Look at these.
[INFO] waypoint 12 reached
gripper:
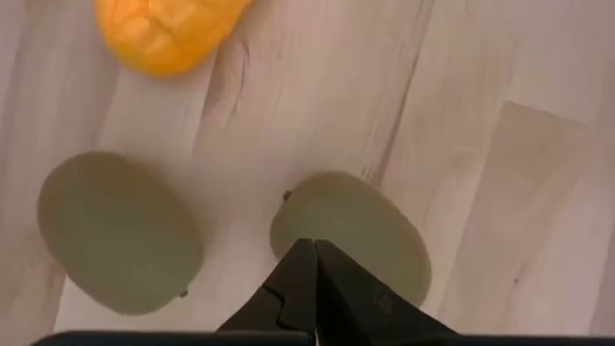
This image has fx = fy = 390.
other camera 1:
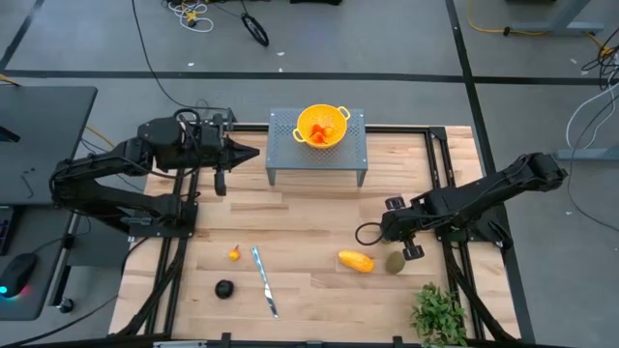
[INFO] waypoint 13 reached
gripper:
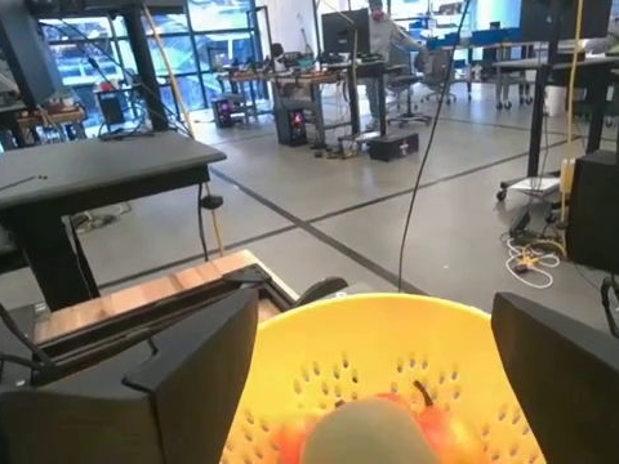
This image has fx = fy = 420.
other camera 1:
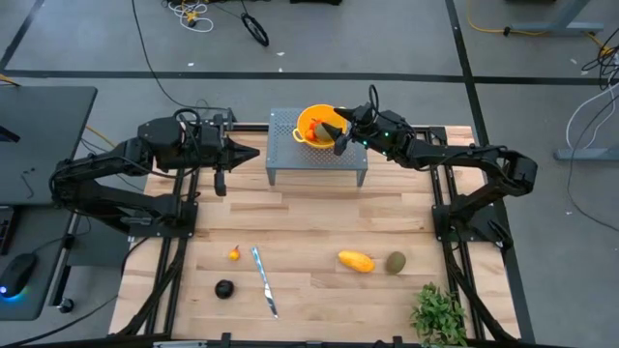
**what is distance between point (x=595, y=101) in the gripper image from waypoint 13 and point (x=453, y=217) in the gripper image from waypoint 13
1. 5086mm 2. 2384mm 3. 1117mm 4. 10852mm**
3.

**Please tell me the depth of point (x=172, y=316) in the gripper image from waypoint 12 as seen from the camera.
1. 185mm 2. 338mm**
1.

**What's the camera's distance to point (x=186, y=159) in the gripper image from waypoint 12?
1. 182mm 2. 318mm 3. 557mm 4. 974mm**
1.

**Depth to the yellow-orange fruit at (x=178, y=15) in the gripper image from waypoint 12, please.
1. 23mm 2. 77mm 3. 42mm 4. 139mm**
4.

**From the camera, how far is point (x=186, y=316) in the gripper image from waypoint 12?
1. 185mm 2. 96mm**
1.

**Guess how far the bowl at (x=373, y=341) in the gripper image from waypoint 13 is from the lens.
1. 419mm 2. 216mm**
2.

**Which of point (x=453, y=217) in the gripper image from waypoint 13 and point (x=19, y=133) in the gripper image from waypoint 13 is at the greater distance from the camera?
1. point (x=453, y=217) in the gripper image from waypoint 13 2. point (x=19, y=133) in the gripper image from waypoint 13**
2.

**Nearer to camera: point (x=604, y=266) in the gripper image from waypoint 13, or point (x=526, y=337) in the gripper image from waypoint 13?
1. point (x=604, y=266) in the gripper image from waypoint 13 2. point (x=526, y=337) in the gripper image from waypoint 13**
2.

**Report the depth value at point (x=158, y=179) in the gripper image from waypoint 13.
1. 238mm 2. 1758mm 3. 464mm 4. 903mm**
4.

